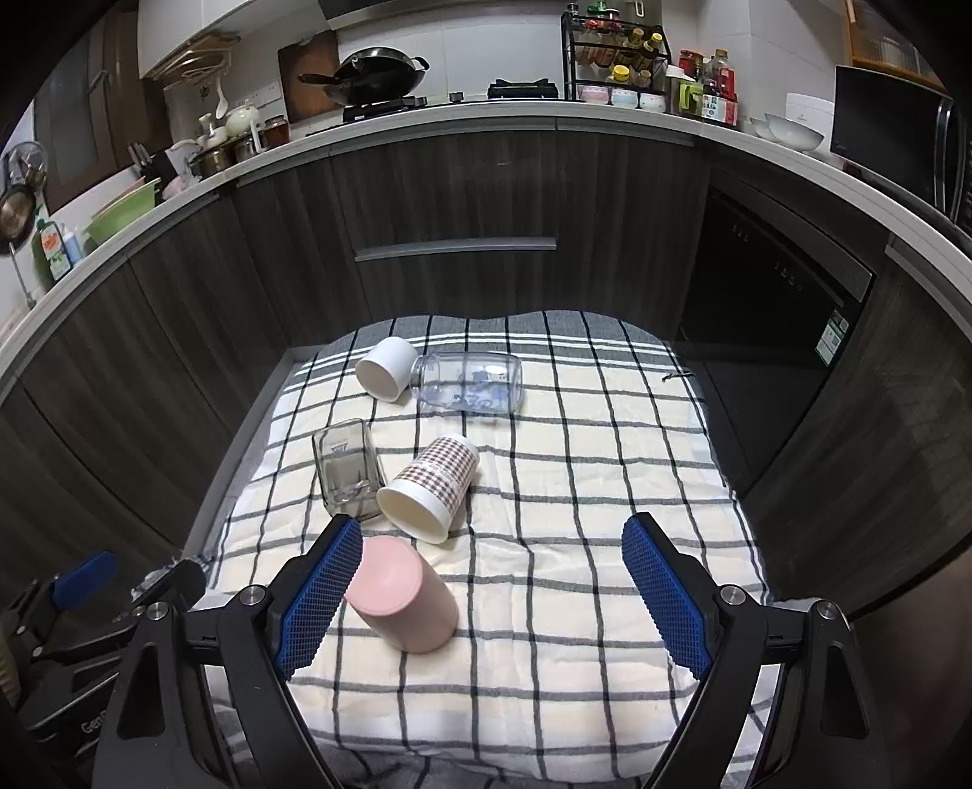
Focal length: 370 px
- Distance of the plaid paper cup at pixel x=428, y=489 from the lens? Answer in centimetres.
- In this image, the depth of the plaid paper cup at pixel x=428, y=489 is roughly 31.0 cm.
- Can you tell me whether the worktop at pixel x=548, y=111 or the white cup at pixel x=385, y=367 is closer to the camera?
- The worktop at pixel x=548, y=111 and the white cup at pixel x=385, y=367 differ in depth, and the closer of them is the white cup.
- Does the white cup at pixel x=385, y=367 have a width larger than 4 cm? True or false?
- True
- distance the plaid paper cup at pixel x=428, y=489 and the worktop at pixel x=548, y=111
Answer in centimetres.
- The direct distance between the plaid paper cup at pixel x=428, y=489 and the worktop at pixel x=548, y=111 works out to 86.8 cm.
